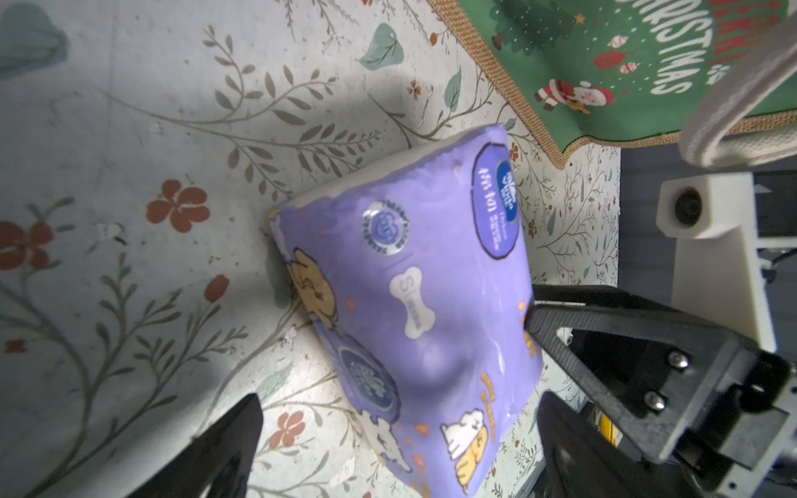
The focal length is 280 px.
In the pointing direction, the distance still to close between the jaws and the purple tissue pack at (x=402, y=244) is 0.017m.
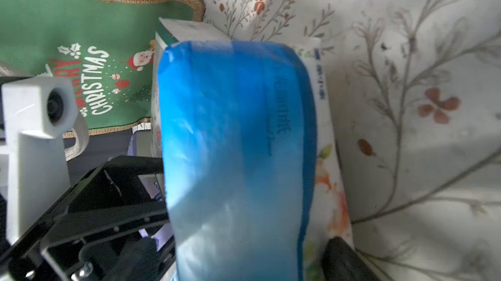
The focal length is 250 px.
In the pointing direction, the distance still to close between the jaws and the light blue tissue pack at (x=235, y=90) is 0.010m.
